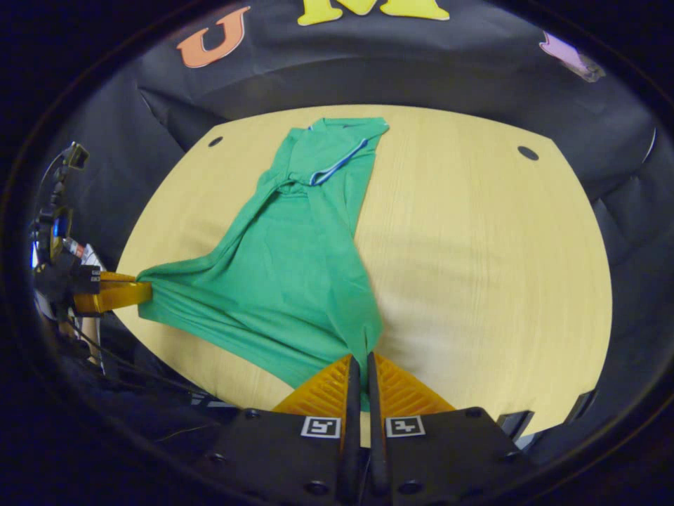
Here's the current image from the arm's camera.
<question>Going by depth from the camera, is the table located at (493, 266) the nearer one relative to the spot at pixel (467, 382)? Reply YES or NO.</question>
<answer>NO.</answer>
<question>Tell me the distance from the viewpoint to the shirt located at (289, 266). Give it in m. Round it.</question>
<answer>Approximately 0.28 m.</answer>
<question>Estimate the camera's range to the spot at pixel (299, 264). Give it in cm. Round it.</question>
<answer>Approximately 28 cm.</answer>
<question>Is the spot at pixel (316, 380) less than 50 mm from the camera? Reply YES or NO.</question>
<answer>NO.</answer>
